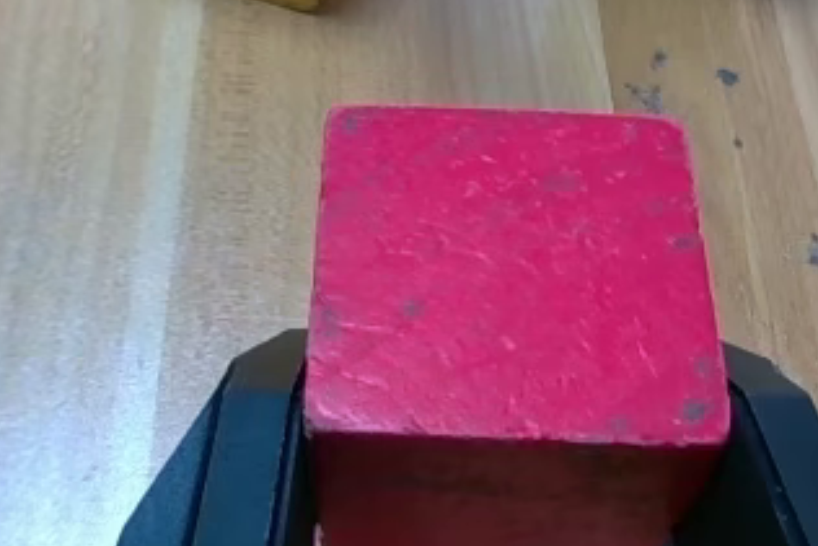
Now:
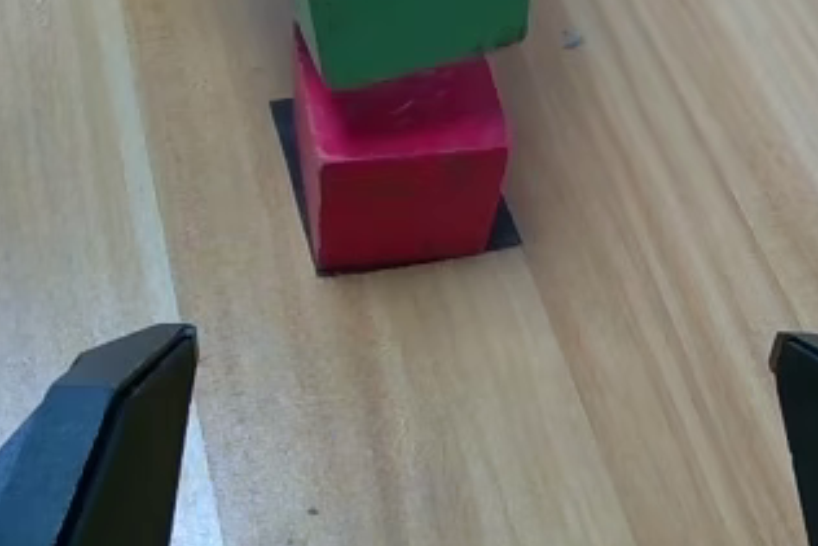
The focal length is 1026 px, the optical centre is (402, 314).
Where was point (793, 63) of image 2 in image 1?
out of view
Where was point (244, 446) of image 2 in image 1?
out of view
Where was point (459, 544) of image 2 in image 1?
out of view
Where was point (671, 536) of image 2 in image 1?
out of view
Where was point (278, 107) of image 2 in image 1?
hidden
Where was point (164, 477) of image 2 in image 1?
on the gripper
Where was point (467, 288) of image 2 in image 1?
out of view
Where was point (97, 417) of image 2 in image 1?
on the gripper
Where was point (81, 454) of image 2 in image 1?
on the gripper
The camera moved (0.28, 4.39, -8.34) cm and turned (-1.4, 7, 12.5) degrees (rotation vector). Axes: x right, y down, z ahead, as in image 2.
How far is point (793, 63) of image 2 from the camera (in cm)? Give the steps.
Same point in image 1: out of view, so can't triangulate
Depth ~ 27.7 cm
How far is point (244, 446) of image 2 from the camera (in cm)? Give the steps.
Same point in image 1: out of view, so can't triangulate
Depth ~ 21.0 cm
